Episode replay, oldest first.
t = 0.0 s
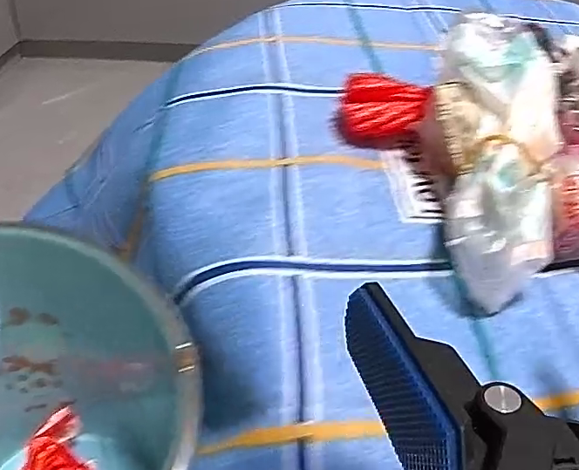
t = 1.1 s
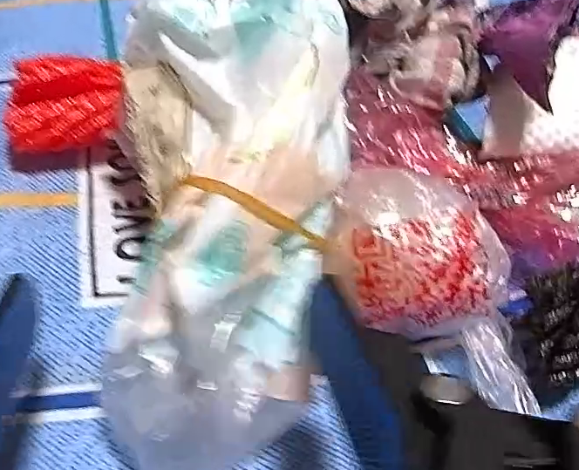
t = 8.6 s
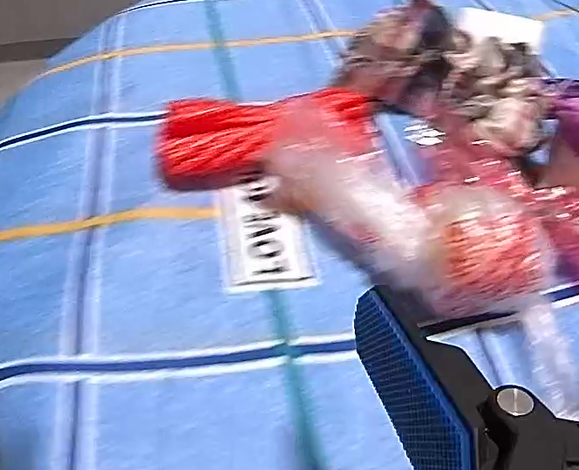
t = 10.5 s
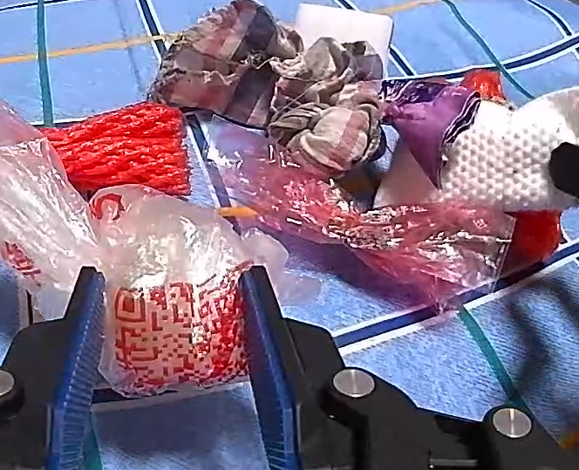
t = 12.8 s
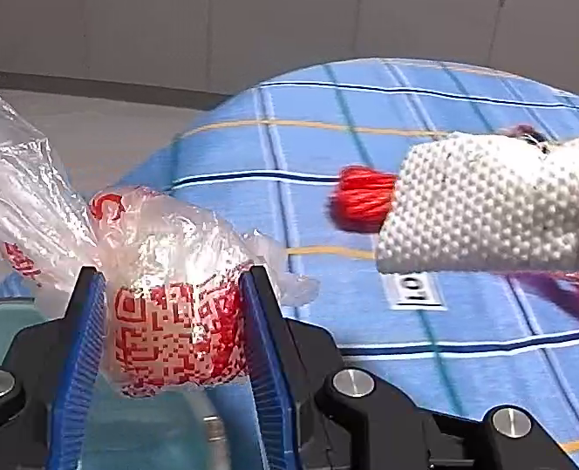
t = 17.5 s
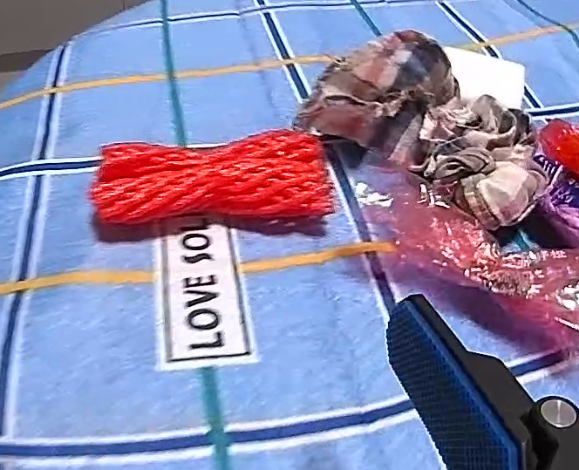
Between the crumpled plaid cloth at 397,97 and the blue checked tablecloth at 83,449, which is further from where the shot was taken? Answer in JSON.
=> {"answer": "crumpled plaid cloth"}
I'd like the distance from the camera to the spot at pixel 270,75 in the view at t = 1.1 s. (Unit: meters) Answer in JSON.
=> {"answer_m": 0.134}
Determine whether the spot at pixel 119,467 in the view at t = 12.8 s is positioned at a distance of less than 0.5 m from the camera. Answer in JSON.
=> {"answer": true}
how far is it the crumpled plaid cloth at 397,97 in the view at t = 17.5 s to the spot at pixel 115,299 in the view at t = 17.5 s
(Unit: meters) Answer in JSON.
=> {"answer_m": 0.171}
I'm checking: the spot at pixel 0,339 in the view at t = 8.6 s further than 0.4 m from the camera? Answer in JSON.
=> {"answer": false}
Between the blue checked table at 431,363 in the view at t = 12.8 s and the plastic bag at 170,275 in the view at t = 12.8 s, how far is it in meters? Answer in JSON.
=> {"answer_m": 0.204}
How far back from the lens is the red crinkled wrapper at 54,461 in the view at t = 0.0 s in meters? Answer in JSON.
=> {"answer_m": 0.362}
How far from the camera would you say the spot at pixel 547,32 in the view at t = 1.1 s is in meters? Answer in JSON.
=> {"answer_m": 0.150}
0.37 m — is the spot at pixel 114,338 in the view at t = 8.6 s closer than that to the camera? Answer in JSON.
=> {"answer": true}
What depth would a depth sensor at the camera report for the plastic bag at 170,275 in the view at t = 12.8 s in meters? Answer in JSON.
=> {"answer_m": 0.124}
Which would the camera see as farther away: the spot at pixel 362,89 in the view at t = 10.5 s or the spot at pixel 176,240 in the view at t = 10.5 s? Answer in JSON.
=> {"answer": "spot at pixel 362,89 in the view at t = 10.5 s"}
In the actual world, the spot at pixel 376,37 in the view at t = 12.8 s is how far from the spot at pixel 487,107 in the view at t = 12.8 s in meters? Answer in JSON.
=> {"answer_m": 1.018}
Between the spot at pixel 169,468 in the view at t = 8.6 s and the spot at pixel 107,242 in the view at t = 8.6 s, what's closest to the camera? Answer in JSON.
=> {"answer": "spot at pixel 169,468 in the view at t = 8.6 s"}
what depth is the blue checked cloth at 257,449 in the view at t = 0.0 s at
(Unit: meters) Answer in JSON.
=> {"answer_m": 0.184}
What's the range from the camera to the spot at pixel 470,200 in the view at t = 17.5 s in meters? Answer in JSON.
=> {"answer_m": 0.232}
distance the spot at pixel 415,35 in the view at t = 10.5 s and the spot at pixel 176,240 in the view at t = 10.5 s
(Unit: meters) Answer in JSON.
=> {"answer_m": 0.304}
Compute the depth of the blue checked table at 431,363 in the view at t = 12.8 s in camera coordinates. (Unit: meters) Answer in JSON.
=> {"answer_m": 0.287}
